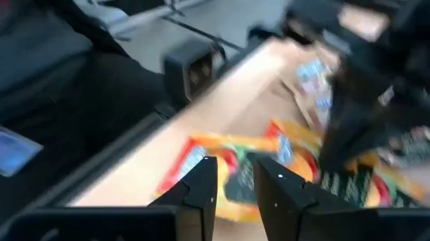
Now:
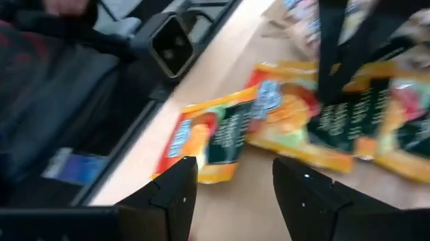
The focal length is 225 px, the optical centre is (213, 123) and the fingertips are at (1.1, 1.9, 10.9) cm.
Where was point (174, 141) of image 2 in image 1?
[184, 165]
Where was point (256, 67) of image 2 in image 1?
[272, 120]
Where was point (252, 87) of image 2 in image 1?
[270, 138]
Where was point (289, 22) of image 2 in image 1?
[299, 91]
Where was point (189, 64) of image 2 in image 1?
[201, 90]
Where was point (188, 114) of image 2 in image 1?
[202, 141]
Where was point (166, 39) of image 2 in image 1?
[197, 64]
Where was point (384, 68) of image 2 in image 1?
[370, 158]
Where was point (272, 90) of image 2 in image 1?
[286, 146]
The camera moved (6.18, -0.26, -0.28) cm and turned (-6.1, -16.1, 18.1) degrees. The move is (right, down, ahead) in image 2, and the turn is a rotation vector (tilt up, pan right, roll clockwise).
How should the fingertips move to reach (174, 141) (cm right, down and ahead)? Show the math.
In image 1: (184, 165)
Lens distortion: small
Corrected for the turn = (184, 165) rotated by (6.1, 16.1, -18.1) degrees = (257, 138)
Disparity in x = 257 − 174 = 83 px
Pixels from centre = 257 − 213 = 44 px
Depth = (focal length × move right − pixels from centre × move ahead) / disparity = (225 × 6.18 − 44 × (-0.28)) / 83 = (1390.5 − (-12.32)) / 83 = 1402.82 / 83 = 16.9 cm
Right of the camera = (x − centre x) × depth / focal length = (174 − 213) × 16.9 / 225 = -2.9 cm
Down from the camera = (y − centre y) × depth / focal length = (141 − 123) × 16.9 / 225 = 1.4 cm
From the fingertips = (right, down, depth) − fingertips = (-2.9, 1.4, 16.9) − (1.1, 1.9, 10.9) = (-4.0, -0.5, 6.0) cm
Between the fingers? no
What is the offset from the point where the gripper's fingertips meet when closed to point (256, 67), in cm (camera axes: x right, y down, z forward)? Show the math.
In image 1: (272, 120)
Lens distortion: small
Corrected for the turn = (272, 120) rotated by (6.1, 16.1, -18.1) degrees = (339, 63)
Disparity in x = 339 − 256 = 83 px
Pixels from centre = 339 − 213 = 126 px
Depth = (focal length × move right − pixels from centre × move ahead) / disparity = (225 × 6.18 − 126 × (-0.28)) / 83 = (1390.5 − (-35.28)) / 83 = 1425.78 / 83 = 17.2 cm
Right of the camera = (x − centre x) × depth / focal length = (256 − 213) × 17.2 / 225 = 3.3 cm
Down from the camera = (y − centre y) × depth / focal length = (67 − 123) × 17.2 / 225 = -4.3 cm
From the fingertips = (right, down, depth) − fingertips = (3.3, -4.3, 17.2) − (1.1, 1.9, 10.9) = (2.2, -6.2, 6.3) cm
Between the fingers? no
